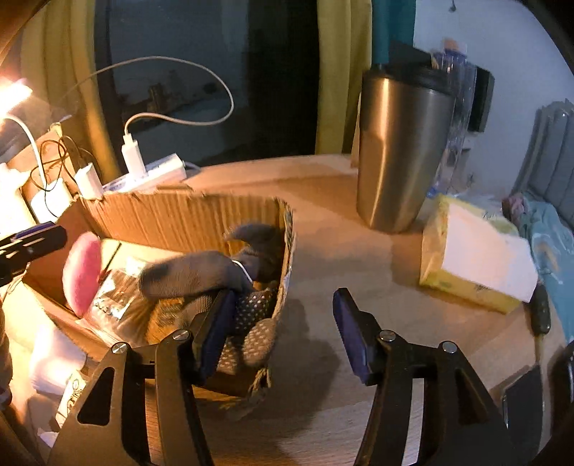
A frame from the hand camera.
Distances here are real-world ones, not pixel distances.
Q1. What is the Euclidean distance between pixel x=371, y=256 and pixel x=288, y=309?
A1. 9.3 cm

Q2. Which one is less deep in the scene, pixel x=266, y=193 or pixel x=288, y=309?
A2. pixel x=288, y=309

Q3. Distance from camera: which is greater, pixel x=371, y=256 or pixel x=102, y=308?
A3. pixel x=371, y=256

